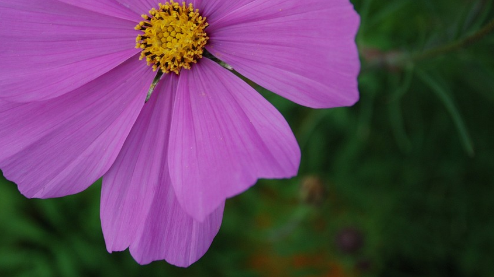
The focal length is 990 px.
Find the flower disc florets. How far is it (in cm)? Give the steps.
Pixel: (172, 37)
Edge pixels: (147, 62), (198, 9)
Apparent size = sqrt((198 - 147)^2 + (62 - 9)^2) = 74 px
True size ≈ 1.4 cm
Depth = focal length * true size / apparent size = 990 * 1.4 / 74 = 18.7 cm
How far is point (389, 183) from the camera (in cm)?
29.6
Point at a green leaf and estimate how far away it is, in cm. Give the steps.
Pixel: (449, 109)
Edge pixels: (420, 69), (474, 153)
Apparent size = sqrt((474 - 420)^2 + (153 - 69)^2) = 100 px
True size ≈ 1.9 cm
Depth = focal length * true size / apparent size = 990 * 1.9 / 100 = 18.8 cm
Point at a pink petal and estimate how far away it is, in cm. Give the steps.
Pixel: (152, 195)
Edge pixels: (159, 259), (161, 80)
Apparent size = sqrt((161 - 159)^2 + (259 - 80)^2) = 179 px
True size ≈ 3.2 cm
Depth = focal length * true size / apparent size = 990 * 3.2 / 179 = 17.7 cm
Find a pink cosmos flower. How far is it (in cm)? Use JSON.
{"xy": [180, 19], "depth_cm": 18.7}
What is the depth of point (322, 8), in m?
0.161
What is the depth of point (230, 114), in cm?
17.6
